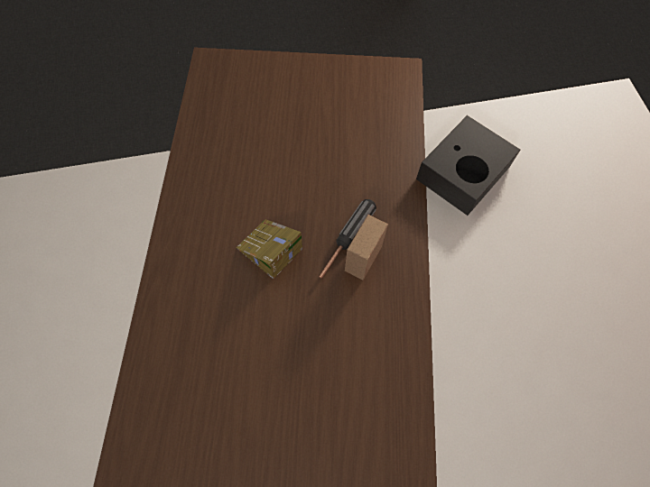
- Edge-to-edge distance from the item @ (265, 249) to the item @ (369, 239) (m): 0.051 m
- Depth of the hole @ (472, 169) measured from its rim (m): 0.029 m
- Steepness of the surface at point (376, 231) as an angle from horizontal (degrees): 1°
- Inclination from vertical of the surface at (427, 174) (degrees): 0°
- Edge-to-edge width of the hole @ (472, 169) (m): 0.036 m
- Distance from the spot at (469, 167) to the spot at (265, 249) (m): 0.247 m
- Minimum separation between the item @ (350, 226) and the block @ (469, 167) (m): 0.062 m
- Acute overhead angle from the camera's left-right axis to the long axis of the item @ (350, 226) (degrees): 58°
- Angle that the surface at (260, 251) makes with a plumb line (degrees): 53°
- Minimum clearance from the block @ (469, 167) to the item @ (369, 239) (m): 0.093 m
